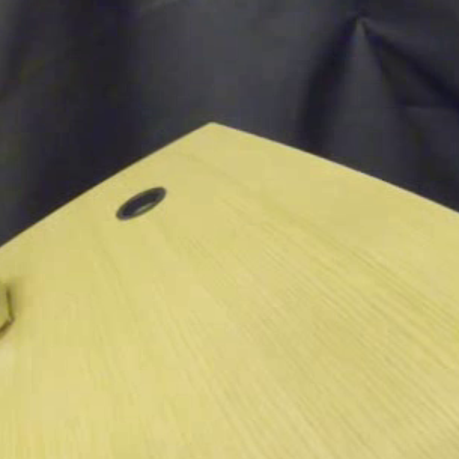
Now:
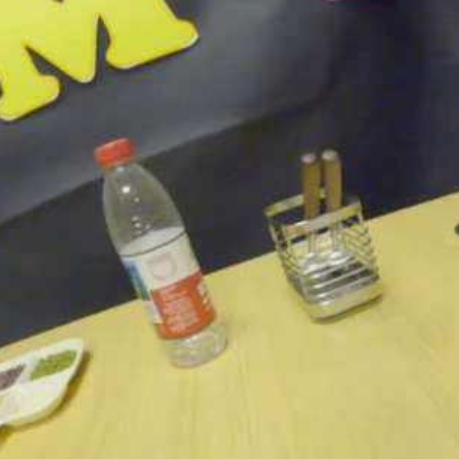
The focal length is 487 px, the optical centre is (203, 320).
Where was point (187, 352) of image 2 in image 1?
out of view
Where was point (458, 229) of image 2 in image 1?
[122, 209]
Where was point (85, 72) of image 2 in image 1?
out of view
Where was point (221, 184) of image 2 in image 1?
out of view
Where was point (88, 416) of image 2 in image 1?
out of view
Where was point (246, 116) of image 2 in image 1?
out of view
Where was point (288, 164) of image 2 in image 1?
out of view
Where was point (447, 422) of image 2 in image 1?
out of view
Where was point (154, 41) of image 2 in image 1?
out of view
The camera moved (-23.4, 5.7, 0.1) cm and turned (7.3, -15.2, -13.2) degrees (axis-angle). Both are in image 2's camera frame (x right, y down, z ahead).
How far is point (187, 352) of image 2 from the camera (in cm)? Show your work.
Same point in image 1: out of view, so can't triangulate
Depth by eye ≈ 44.8 cm
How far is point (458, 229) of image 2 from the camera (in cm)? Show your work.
Same point in image 1: (122, 209)
Lens distortion: too large to triangulate
Depth by eye ≈ 53.0 cm
